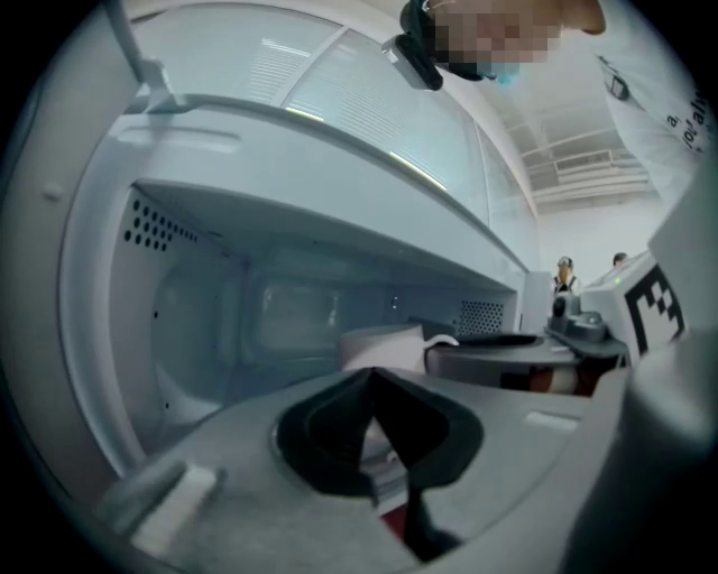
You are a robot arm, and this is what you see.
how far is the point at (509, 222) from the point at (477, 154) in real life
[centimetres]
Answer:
68.7 cm
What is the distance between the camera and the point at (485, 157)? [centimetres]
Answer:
100.2 cm
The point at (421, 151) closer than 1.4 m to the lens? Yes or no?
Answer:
Yes
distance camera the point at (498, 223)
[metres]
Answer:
1.043 m
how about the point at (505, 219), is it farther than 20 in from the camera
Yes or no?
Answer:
Yes
